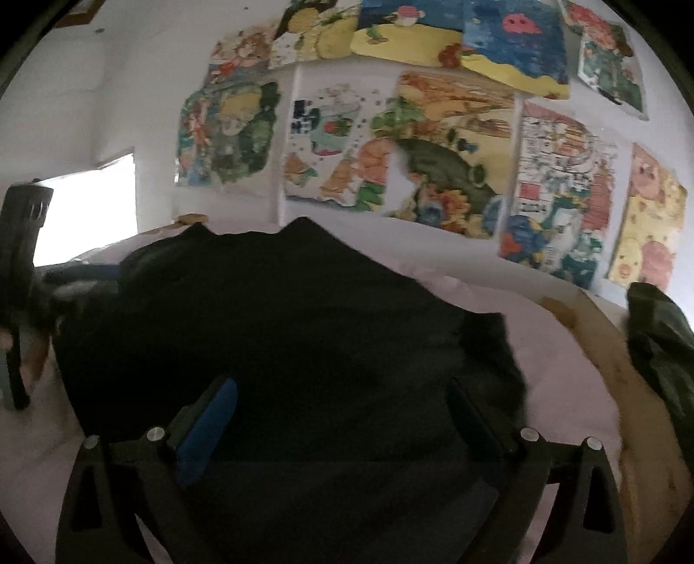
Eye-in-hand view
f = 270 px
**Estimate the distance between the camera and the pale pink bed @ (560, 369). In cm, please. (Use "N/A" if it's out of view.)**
24.2

